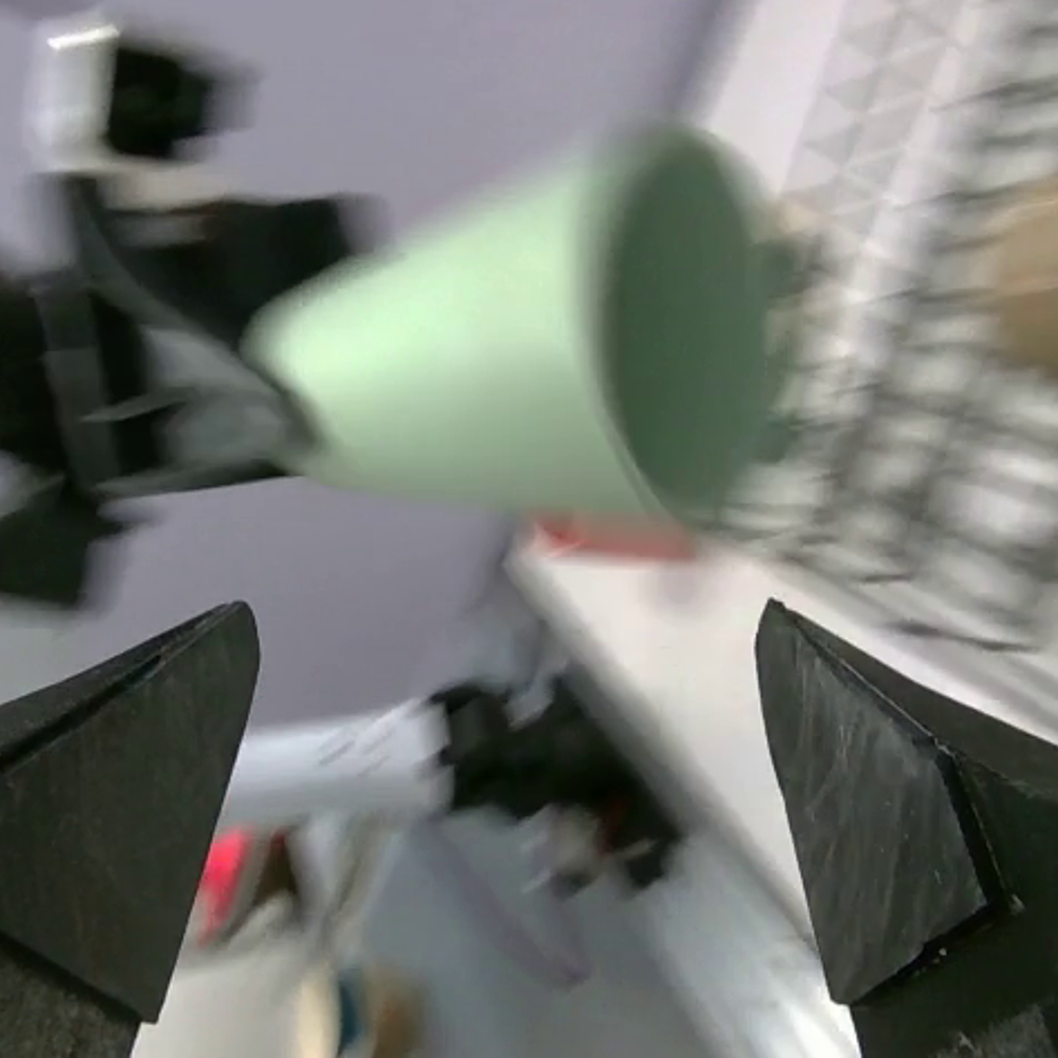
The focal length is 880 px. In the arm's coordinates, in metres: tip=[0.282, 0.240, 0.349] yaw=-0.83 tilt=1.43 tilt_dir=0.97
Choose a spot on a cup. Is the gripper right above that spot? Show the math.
Cup: at (517, 354)
Spot straight below the gripper: right of the image
Error right in the image ≈ 0.007 m (measured parallel to the ground, though from here the point appears left of the landing spot)
Error up in the image ≈ 0.051 m
Image right, in the arm's axes = (cos(yaw), sin(yaw)) = (cos(-0.83), sin(-0.83)) = (0.675, -0.738)
Image up, in the arm's axes = (-sin(yaw), cos(yaw)) = (0.738, 0.675)
Move = error right · image right + error up · image up = 0.007 · (0.675, -0.738) + 0.051 · (0.738, 0.675) = (0.042, 0.029) m
Target = tip + move = (0.282, 0.240) + (0.042, 0.029) = (0.324, 0.269) m
Length of the move = √(0.042² + 0.029²) = 0.051 m
Lined up (within 0.02 m)? 0.051 ≥ 0.02, so no
